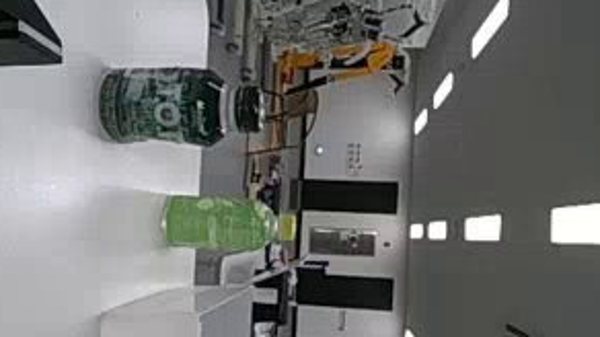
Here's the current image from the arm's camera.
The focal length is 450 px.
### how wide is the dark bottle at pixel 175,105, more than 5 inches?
No.

